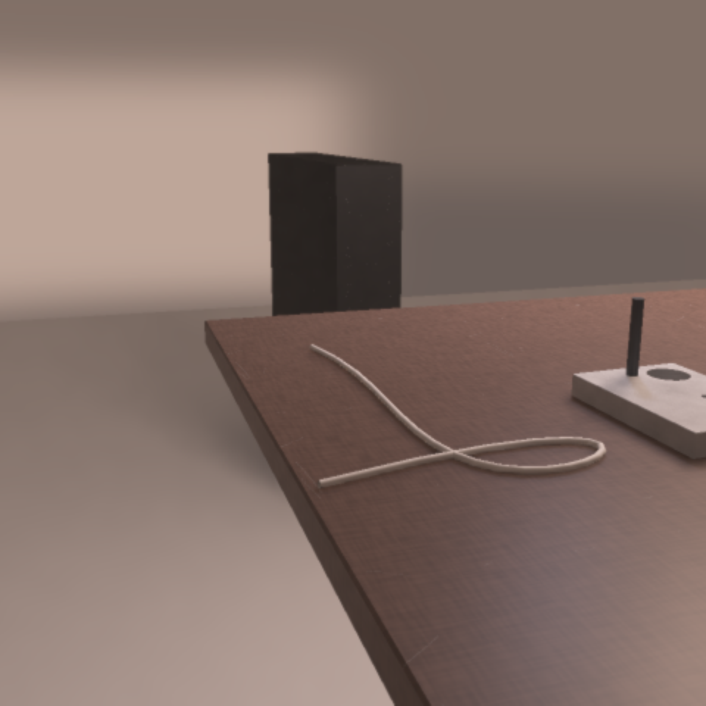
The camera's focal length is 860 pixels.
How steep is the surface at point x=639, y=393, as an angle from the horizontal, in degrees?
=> 0°
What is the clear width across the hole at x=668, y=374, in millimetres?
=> 37 millimeters
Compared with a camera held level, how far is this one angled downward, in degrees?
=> 15°
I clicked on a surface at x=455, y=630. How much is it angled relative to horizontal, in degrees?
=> 0°
